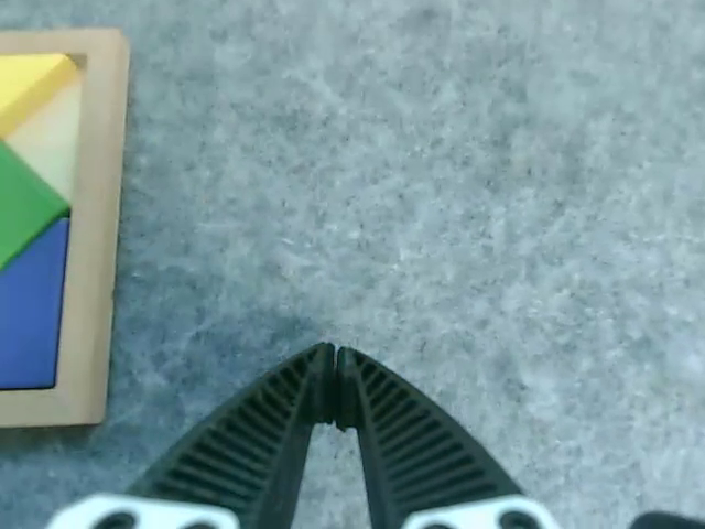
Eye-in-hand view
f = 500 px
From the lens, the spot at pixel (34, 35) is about 15.6 centimetres away.
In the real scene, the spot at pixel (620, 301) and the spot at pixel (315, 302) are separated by 9.0 centimetres, point to point.
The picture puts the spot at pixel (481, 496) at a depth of 8.1 centimetres.
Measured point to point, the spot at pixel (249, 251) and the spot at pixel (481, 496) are 9.7 centimetres apart.
